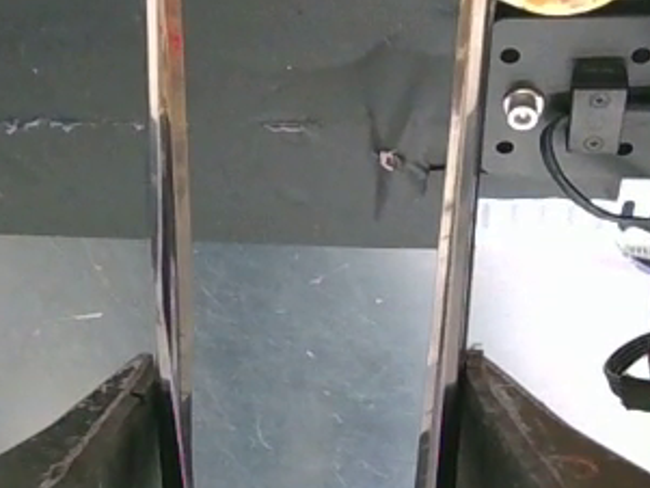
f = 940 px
The distance from the camera to pixel [633, 476] is 9.3 centimeters.
Pixel [292, 33] is at a depth of 31.0 centimeters.
The real-world distance between pixel [402, 163] and pixel [122, 232] is approximately 13.0 centimeters.
Measured from the camera, pixel [193, 154] is 35.6 centimeters away.
